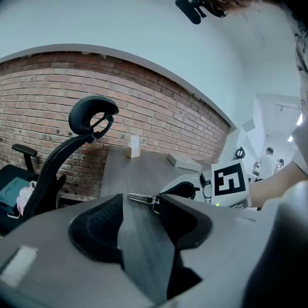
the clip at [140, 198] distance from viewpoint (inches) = 9.2
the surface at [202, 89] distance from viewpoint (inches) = 26.6
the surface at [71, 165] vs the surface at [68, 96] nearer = surface at [68, 96]
